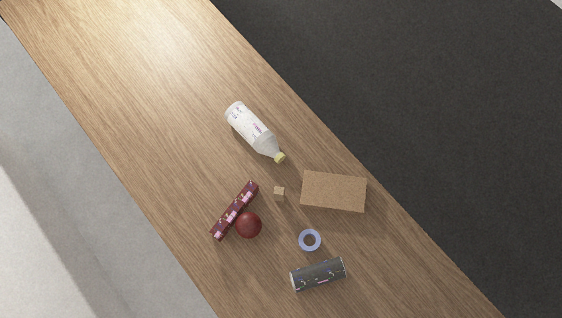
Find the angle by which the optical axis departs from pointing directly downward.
About 20 deg.
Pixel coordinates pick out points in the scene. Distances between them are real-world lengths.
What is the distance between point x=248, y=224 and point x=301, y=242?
About 140 mm.
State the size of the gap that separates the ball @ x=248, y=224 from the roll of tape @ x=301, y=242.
About 96 mm.
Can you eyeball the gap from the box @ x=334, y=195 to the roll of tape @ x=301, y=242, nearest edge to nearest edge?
About 57 mm.
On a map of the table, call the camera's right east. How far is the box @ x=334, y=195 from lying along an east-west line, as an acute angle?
About 9 deg.
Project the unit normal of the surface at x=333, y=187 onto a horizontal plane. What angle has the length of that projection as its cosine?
About 90 deg.
